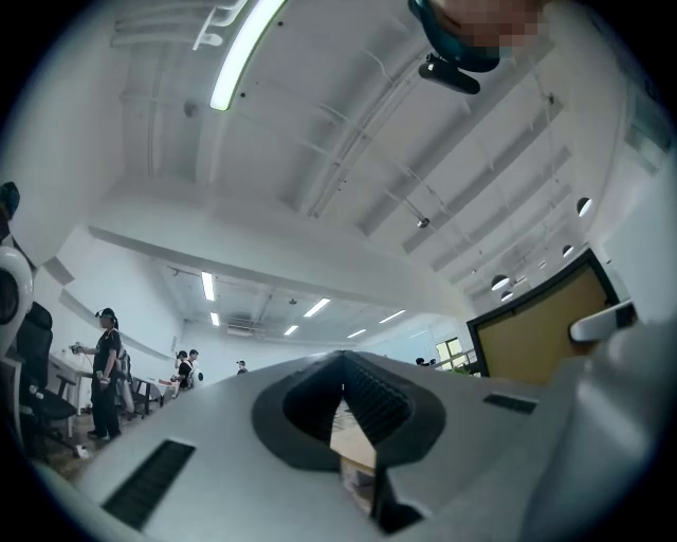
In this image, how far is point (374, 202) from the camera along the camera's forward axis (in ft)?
8.760

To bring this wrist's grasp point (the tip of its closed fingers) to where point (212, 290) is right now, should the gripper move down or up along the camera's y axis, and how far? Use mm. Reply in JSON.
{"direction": "down", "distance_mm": 364}

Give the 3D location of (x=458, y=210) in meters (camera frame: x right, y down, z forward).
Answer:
(2.476, -1.246, 2.697)

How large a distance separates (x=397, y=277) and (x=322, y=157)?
96.93 inches

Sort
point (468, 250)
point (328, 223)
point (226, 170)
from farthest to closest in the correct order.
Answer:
point (468, 250) → point (328, 223) → point (226, 170)

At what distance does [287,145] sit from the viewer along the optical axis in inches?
66.19

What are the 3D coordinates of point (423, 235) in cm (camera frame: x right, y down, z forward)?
(197.6, -81.3, 336.4)

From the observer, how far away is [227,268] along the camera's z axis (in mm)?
1415

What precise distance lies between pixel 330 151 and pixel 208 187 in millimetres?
1681

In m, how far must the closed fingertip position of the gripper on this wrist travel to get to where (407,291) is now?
3.246

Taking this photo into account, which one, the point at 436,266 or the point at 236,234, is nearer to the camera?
the point at 236,234

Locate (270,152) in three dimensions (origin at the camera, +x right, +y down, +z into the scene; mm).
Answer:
(-873, -1537, 1713)

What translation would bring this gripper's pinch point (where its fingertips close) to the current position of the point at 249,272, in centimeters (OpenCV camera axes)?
(-91.2, -3.6, 140.7)

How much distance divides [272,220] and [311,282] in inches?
39.34

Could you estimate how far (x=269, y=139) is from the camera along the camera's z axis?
1567 mm

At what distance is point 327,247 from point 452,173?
258.5cm

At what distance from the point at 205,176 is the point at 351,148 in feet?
6.143

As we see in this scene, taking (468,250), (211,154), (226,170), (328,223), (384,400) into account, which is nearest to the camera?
(384,400)

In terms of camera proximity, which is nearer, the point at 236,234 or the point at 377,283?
the point at 236,234

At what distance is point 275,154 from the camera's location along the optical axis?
1.738 metres

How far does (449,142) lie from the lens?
5.712ft

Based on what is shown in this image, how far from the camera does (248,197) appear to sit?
6.461 ft

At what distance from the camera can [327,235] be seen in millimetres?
2482

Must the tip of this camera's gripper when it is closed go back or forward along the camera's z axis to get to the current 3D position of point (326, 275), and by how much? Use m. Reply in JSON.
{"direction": "forward", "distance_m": 1.918}

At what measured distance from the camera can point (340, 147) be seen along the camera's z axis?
1.679 metres

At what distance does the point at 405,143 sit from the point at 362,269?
203.2cm
